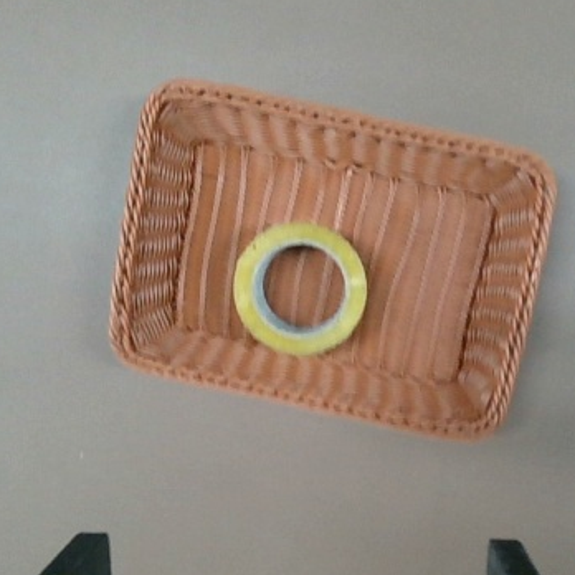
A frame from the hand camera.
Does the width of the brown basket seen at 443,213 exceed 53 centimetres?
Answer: No
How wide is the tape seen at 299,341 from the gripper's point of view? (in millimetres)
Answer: 114
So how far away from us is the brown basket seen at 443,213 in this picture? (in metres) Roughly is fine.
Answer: 0.58
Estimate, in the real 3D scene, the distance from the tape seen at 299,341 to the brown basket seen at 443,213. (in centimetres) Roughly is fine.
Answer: 17
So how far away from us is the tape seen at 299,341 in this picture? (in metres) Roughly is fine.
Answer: 0.56
